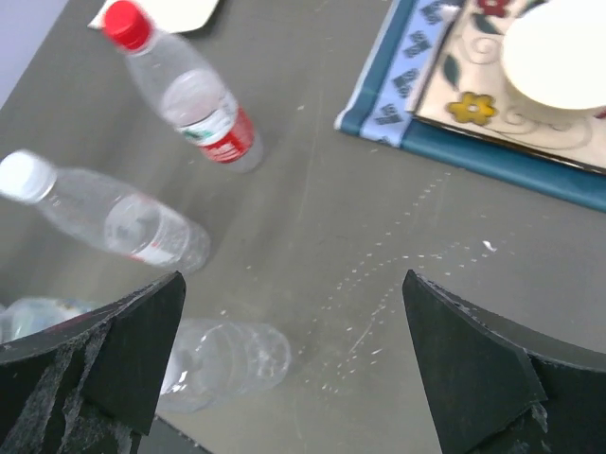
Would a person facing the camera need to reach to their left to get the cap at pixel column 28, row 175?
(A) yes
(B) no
B

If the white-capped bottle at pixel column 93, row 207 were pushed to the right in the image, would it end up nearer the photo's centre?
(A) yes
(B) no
A

